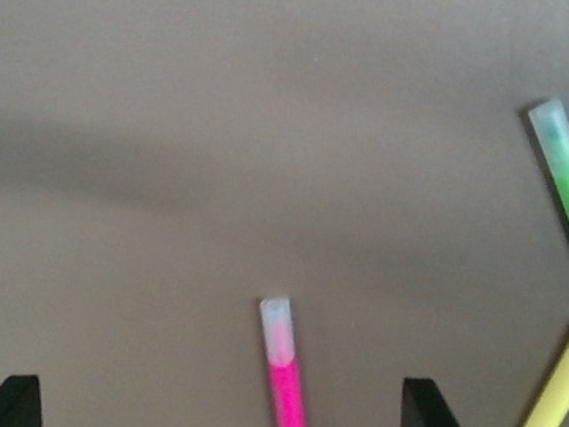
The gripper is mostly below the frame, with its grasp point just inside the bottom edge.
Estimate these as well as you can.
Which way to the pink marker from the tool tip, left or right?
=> right
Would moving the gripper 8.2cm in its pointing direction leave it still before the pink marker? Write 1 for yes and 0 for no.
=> 1
